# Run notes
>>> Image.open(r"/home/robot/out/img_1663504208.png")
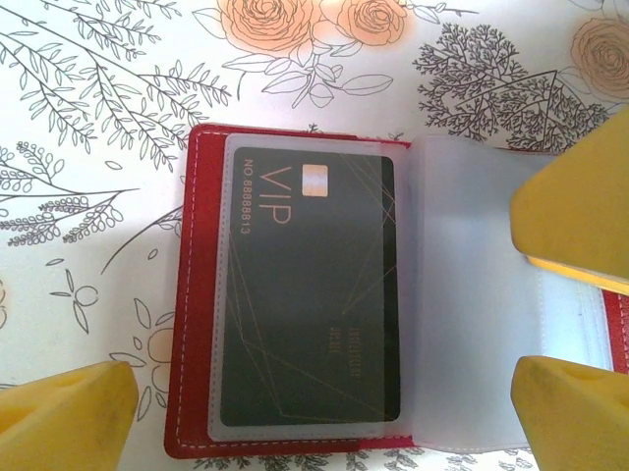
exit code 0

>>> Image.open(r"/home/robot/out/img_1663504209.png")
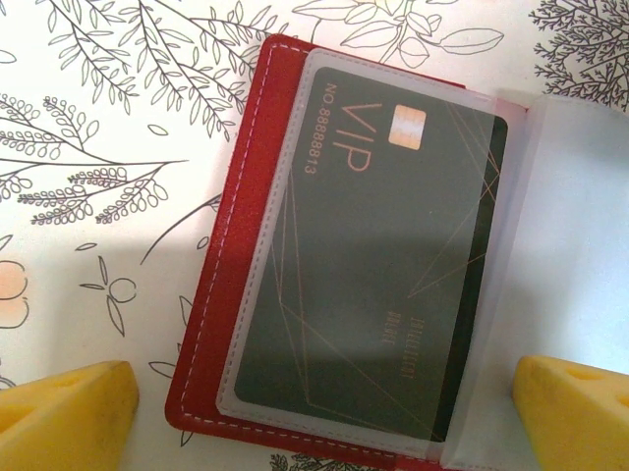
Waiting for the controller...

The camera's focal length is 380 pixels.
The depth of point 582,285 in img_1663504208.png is 13.2 cm.
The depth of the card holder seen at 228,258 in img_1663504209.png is 9.4 cm.
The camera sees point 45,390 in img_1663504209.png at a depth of 7.5 cm.
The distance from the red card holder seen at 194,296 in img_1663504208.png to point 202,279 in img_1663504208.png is 0.6 cm.
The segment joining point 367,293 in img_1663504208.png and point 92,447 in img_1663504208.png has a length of 8.1 cm.
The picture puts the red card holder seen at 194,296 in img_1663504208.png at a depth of 12.0 cm.
